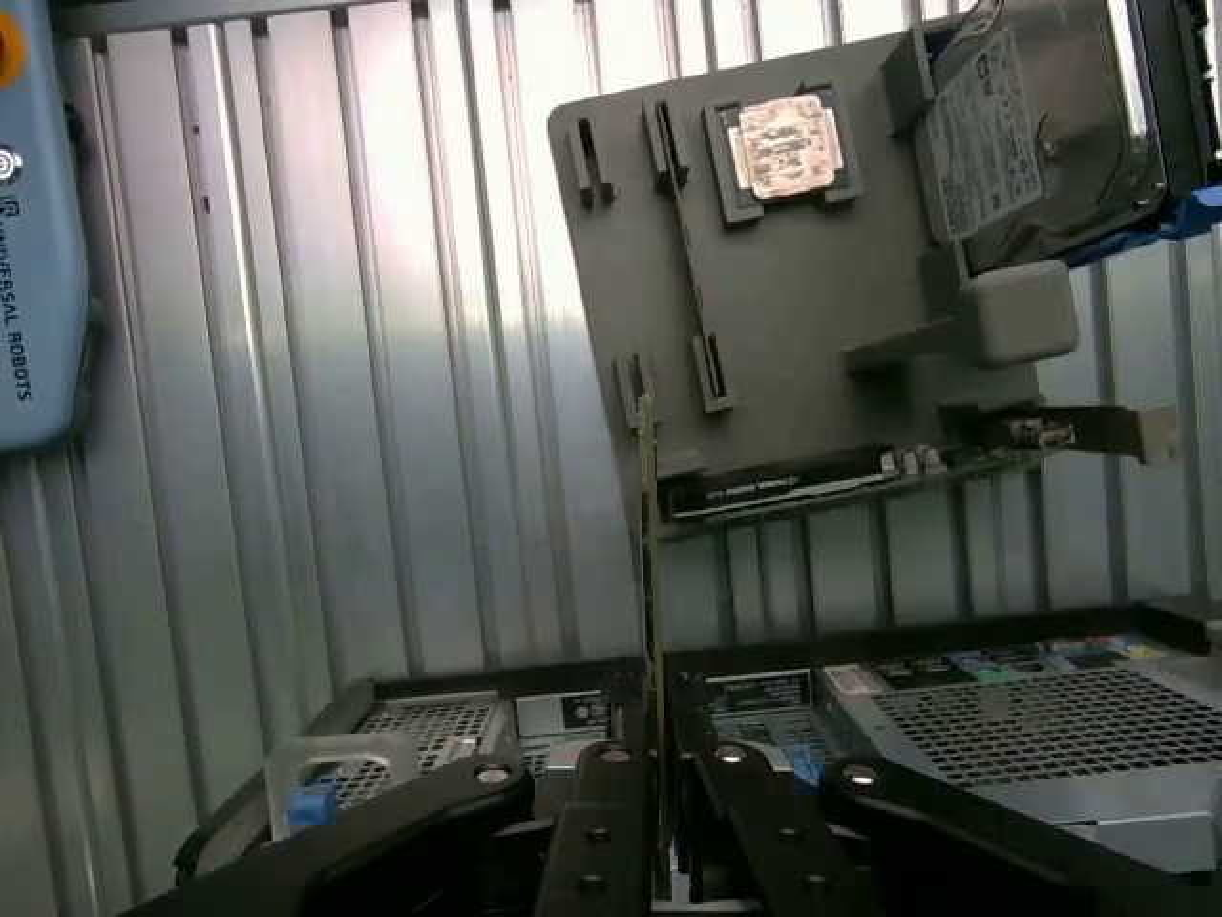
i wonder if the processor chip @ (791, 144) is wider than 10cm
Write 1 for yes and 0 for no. 0
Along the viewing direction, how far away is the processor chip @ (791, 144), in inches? Looking through the camera, the processor chip @ (791, 144) is about 13.5in away.
